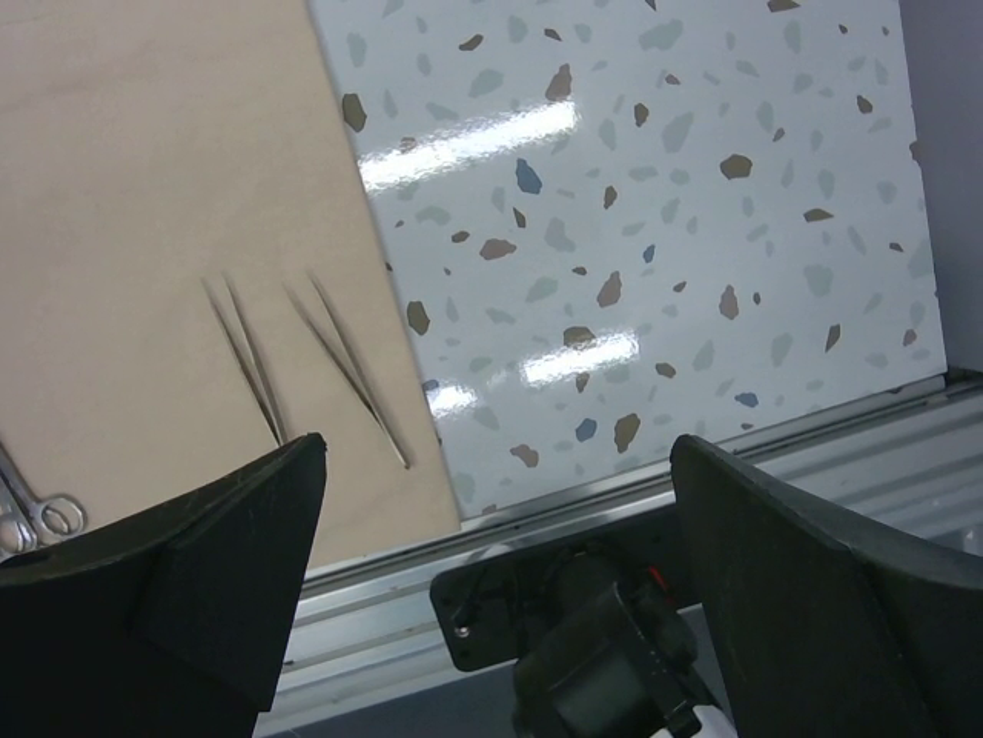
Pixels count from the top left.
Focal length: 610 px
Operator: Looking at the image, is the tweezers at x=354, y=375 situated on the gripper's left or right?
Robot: Left, I think.
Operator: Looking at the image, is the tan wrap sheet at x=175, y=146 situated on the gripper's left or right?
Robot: Left, I think.
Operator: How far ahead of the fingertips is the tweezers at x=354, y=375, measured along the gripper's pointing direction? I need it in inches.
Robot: 5.9 inches along the approach axis.
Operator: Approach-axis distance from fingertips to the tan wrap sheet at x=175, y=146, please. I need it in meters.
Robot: 0.225 meters or so.
